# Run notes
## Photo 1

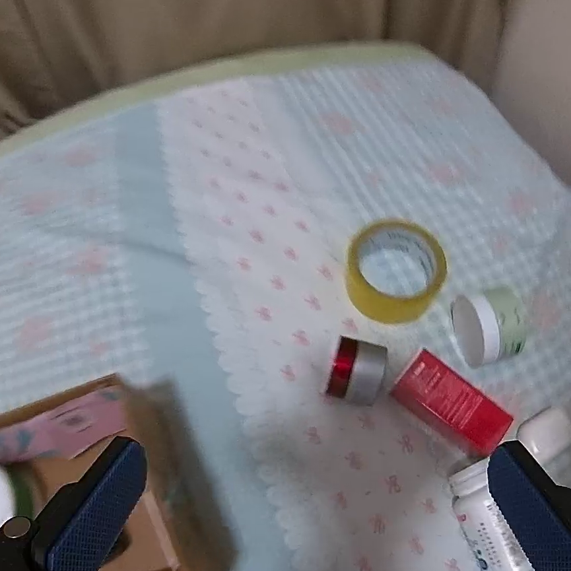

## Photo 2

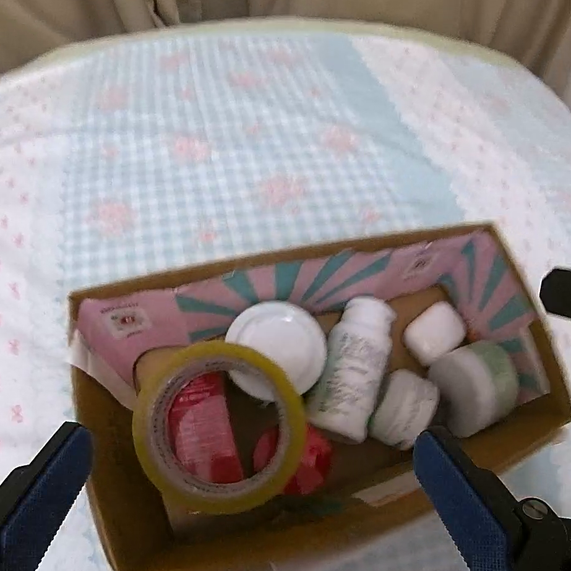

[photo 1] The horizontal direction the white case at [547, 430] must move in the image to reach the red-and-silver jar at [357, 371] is left.
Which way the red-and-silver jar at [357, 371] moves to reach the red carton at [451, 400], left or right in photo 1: right.
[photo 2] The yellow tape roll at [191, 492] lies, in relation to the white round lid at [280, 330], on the left side of it in the image.
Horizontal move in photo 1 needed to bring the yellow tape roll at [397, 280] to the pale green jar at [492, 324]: right.
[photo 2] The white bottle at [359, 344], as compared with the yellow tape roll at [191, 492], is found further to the right in the image.
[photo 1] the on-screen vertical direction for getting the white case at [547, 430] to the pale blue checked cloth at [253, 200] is up
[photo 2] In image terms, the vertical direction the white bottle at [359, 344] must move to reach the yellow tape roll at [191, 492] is down.
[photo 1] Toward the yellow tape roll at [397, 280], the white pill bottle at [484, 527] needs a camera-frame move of 5.3 centimeters to the left, 21.2 centimeters up and 12.9 centimeters forward.
